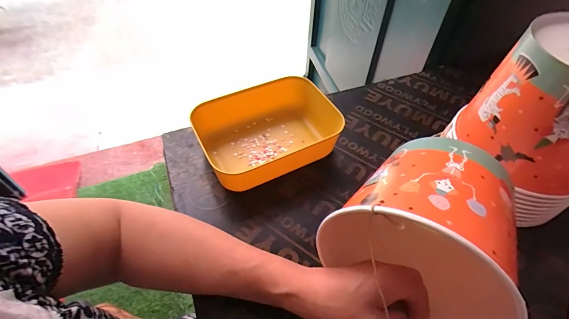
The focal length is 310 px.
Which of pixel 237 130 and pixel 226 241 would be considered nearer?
pixel 226 241

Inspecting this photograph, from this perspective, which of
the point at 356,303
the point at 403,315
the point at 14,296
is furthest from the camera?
the point at 403,315

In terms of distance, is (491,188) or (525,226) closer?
(491,188)

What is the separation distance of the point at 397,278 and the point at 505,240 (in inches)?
3.50

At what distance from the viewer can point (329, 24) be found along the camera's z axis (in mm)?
1181

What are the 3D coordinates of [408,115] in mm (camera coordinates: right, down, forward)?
(206, -73, 521)

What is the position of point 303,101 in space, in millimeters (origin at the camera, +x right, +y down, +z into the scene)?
(31, -94, 506)

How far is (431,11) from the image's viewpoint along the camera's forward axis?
625mm

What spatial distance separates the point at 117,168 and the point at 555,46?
164.8cm

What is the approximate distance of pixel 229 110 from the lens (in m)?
0.47

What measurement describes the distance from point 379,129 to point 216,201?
0.28 metres

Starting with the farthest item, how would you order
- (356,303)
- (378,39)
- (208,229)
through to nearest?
(378,39), (208,229), (356,303)

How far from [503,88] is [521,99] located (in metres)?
0.03

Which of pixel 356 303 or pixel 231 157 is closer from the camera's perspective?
pixel 356 303

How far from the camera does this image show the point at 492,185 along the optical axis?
268 mm

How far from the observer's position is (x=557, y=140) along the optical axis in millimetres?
301

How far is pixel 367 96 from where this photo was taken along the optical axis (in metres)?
0.55

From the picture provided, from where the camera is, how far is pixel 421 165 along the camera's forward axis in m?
0.28

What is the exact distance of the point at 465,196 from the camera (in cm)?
24.4

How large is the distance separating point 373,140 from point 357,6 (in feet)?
1.87

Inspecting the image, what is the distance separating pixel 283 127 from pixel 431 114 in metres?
0.25

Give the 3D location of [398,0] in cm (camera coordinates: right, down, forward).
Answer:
(26.5, -36.9, 72.5)

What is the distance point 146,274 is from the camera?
0.31m
